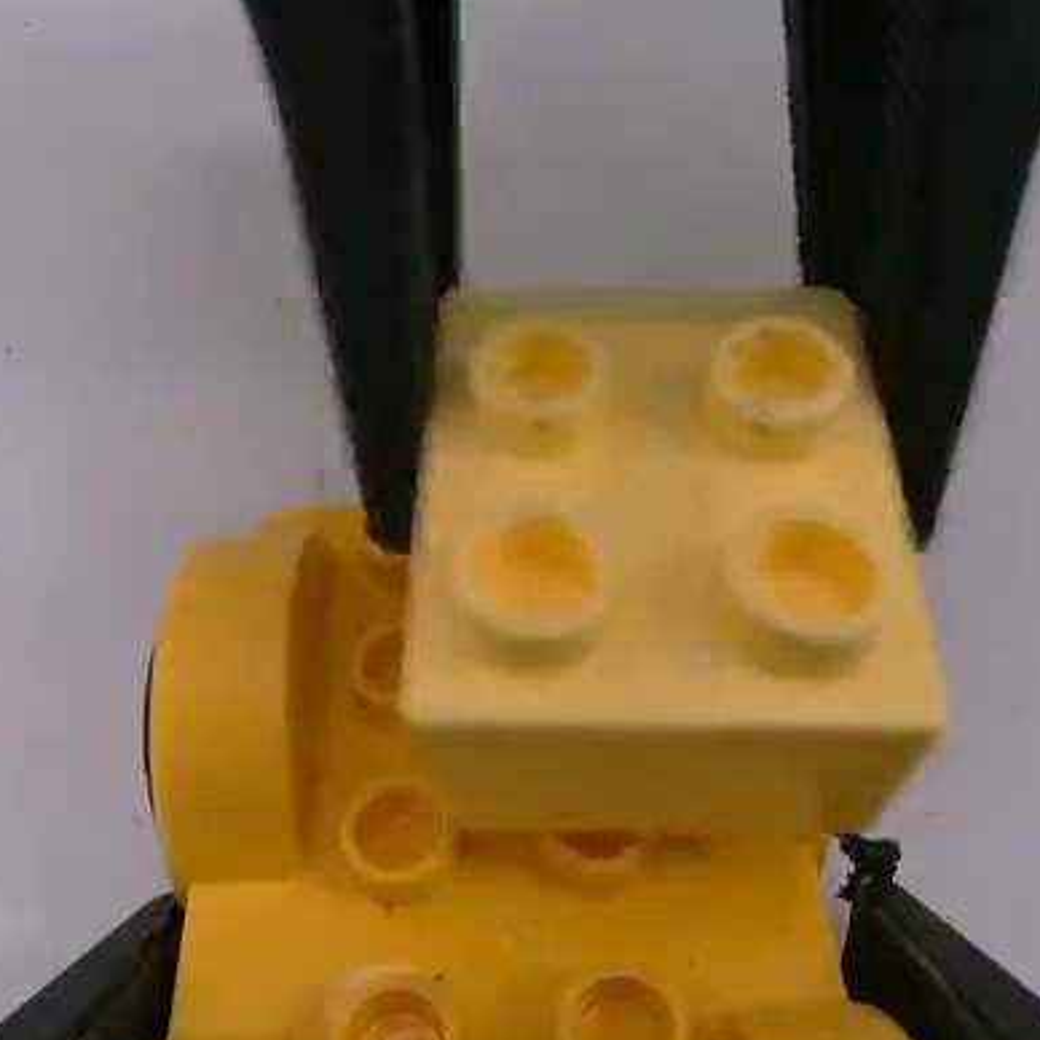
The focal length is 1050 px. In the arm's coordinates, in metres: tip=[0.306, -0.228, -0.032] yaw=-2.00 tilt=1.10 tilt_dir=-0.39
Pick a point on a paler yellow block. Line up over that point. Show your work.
Paler yellow block: pixel (671, 628)
Spot straight below the gripper: (524, 944)
Error right in the image ≈ 0.011 m
Error up in the image ≈ 0.006 m
Image right, in the arm's axes = (cos(yaw), sin(yaw)) = (cos(-2.00), sin(-2.00)) = (-0.416, -0.909)
Image up, in the arm's axes = (-sin(yaw), cos(yaw)) = (0.909, -0.416)
Move = error right × image right + error up × image up = 0.011 × (-0.416, -0.909) + 0.006 × (0.909, -0.416) = (0.001, -0.012) m
Goal = tip + move = (0.306, -0.228) + (0.001, -0.012) = (0.307, -0.240) m
Length of the move = √(0.001² + (-0.012)²) = 0.012 m
Already lined up (within 0.02 m)? 0.012 < 0.02, so yes
